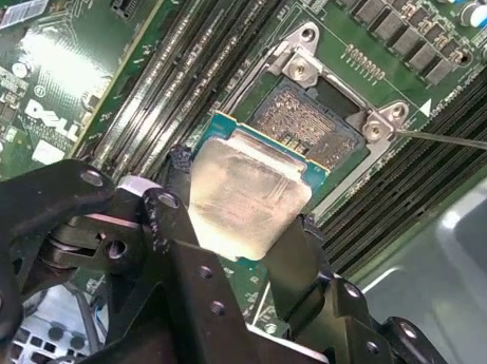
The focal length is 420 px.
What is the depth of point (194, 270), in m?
0.086
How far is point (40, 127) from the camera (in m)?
0.199
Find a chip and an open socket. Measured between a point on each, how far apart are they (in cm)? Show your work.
Chip: pixel (248, 185), depth ≈ 14.2 cm
Open socket: pixel (312, 121), depth ≈ 19.2 cm
Gap across the image ≈ 4.8 cm
Depth gap = 19.2 − 14.2 = 5.0 cm
Total distance = √(gap across the image² + depth gap²) = √(4.8² + 5.0²) = 6.9 cm
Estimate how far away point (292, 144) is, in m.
0.198
